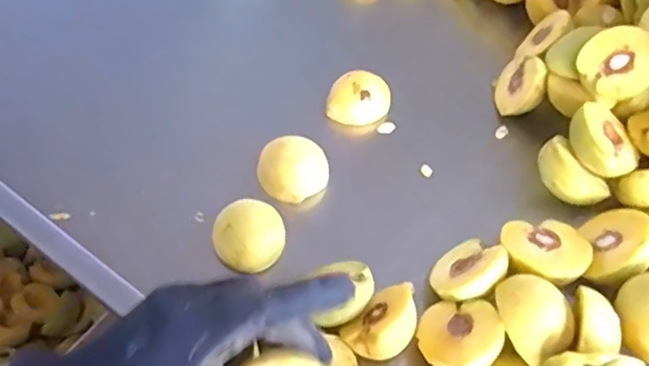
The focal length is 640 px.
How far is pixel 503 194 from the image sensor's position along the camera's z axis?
63.8 centimetres

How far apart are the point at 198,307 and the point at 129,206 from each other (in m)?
1.043

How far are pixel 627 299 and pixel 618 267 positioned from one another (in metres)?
0.030

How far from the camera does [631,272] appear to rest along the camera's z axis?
19.41 inches

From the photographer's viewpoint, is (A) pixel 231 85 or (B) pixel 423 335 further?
(A) pixel 231 85

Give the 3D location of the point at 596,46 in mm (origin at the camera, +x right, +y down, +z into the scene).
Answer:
(239, -120, 574)

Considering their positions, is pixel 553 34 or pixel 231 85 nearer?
pixel 553 34

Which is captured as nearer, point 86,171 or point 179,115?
point 86,171

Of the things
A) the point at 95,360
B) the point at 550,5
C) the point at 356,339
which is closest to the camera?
the point at 95,360

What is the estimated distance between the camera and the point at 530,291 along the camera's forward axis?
476mm

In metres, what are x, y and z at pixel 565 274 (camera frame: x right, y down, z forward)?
(0.186, 0.070, 0.499)

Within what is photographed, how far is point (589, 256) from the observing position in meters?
0.507

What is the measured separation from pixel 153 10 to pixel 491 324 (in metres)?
0.981

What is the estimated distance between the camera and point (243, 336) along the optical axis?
0.309m

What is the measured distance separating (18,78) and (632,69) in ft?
2.851

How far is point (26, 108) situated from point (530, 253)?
834 mm

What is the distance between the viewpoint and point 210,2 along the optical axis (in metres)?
1.266

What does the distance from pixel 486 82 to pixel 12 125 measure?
728 millimetres

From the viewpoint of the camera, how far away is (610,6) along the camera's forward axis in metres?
0.651

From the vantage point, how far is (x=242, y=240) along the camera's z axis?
53.5cm

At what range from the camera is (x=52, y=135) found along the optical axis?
42.74 inches

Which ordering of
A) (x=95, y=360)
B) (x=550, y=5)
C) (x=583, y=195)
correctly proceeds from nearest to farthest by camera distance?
(x=95, y=360) < (x=583, y=195) < (x=550, y=5)

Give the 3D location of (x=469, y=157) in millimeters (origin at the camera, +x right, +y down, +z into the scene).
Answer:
(144, -25, 639)
